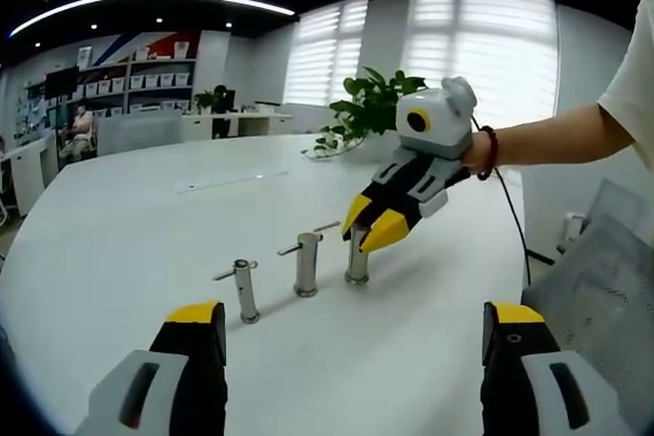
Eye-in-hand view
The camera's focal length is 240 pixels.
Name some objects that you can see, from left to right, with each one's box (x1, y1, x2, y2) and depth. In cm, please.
- white storage box: [174, 41, 189, 60]; 325.5 cm
- green potted plant: [313, 67, 427, 156]; 81.3 cm

